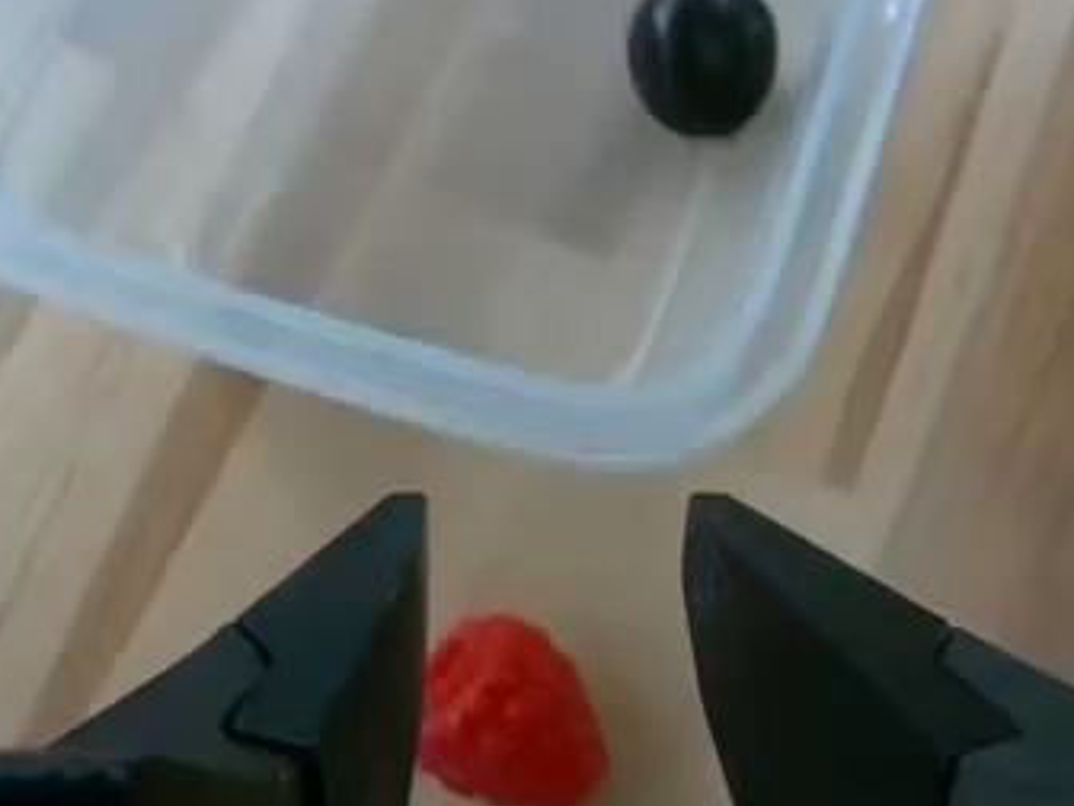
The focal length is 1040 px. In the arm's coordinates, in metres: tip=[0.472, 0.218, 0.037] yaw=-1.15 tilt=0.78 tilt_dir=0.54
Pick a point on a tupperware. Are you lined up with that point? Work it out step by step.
Tupperware: at (381, 375)
Going straight down, the gripper lands at: (586, 623)
Error right in the picture ~ -0.031 m
Error up in the picture ~ 0.039 m
Picture right, in the arm's axes = (cos(yaw), sin(yaw)) = (cos(-1.15), sin(-1.15)) = (0.408, -0.913)
Picture up, in the arm's axes = (-sin(yaw), cos(yaw)) = (0.913, 0.408)
Move = error right * picture right + error up * picture up = -0.031 * (0.408, -0.913) + 0.039 * (0.913, 0.408) = (0.023, 0.044) m
Target = tip + move = (0.472, 0.218) + (0.023, 0.044) = (0.495, 0.262) m
Distance to move = sqrt(0.023**2 + 0.044**2) = 0.050 m
Lined up (within 0.02 m)? 0.050 >= 0.02, so no
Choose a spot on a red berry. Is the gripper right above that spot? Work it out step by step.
Red berry: at (506, 714)
Going straight down, the gripper lands at: (586, 623)
Error right in the picture ~ -0.011 m
Error up in the picture ~ -0.014 m
Picture right, in the arm's axes = (cos(yaw), sin(yaw)) = (cos(-1.15), sin(-1.15)) = (0.408, -0.913)
Picture up, in the arm's axes = (-sin(yaw), cos(yaw)) = (0.913, 0.408)
Move = error right * picture right + error up * picture up = -0.011 * (0.408, -0.913) + (-0.014) * (0.913, 0.408) = (-0.017, 0.004) m
Target = tip + move = (0.472, 0.218) + (-0.017, 0.004) = (0.455, 0.222) m
Distance to move = sqrt((-0.017)**2 + 0.004**2) = 0.017 m
Lined up (within 0.02 m)? 0.017 < 0.02, so yes
